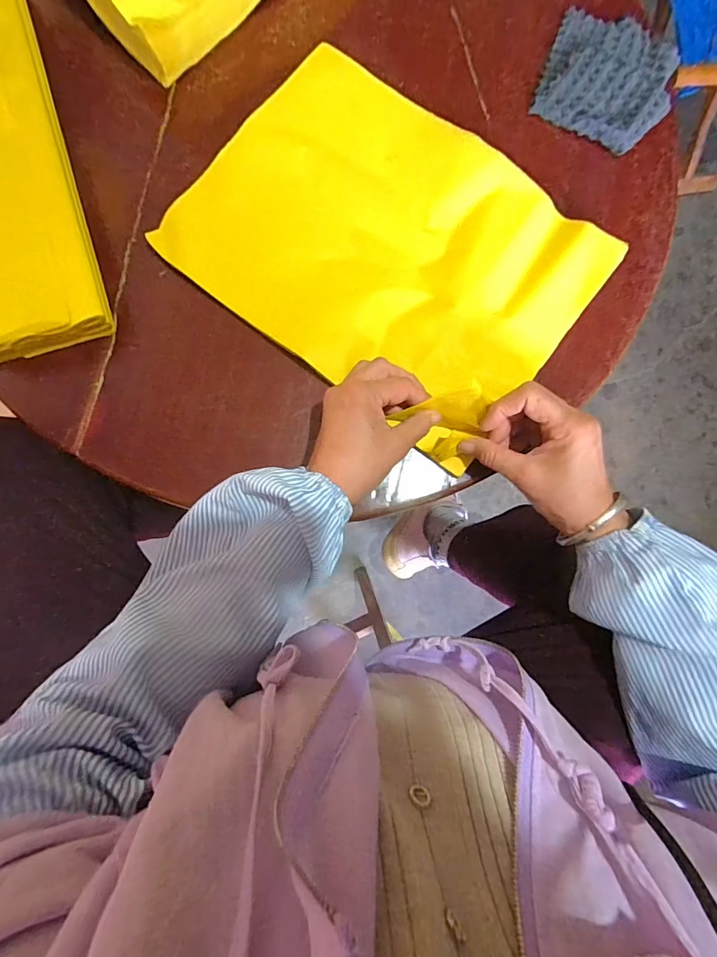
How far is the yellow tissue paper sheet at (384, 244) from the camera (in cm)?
39.3
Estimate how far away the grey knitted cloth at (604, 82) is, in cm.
43.2
